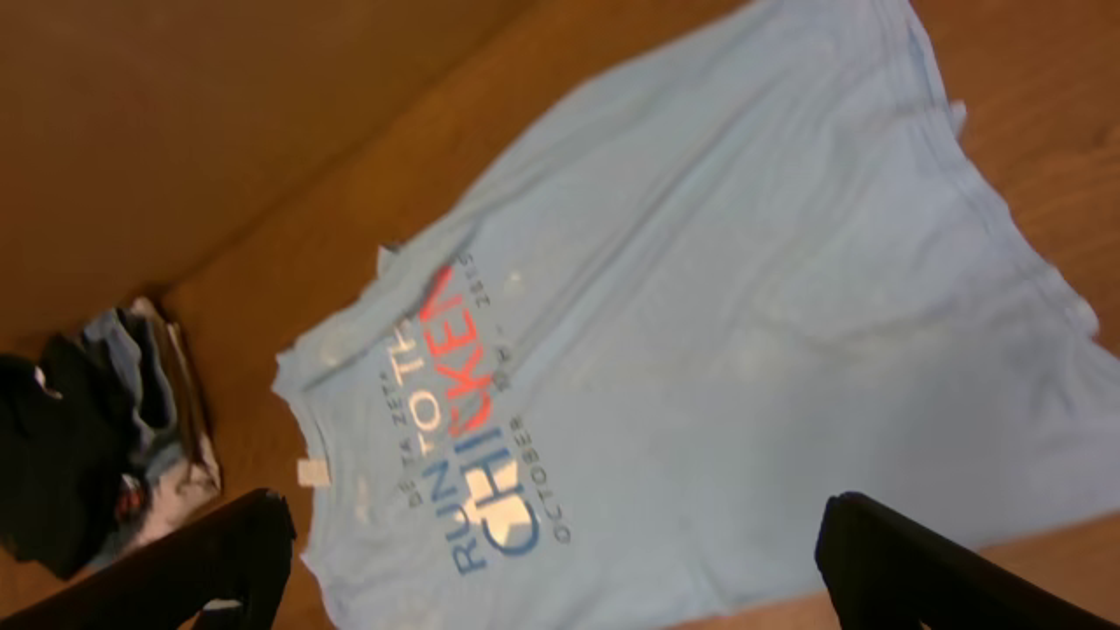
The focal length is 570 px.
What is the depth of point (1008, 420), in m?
0.38
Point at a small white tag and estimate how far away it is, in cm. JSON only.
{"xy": [312, 473], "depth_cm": 62.1}
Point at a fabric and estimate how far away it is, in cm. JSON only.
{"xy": [728, 317], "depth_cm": 46.3}
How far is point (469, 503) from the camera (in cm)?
54.1
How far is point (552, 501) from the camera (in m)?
0.51
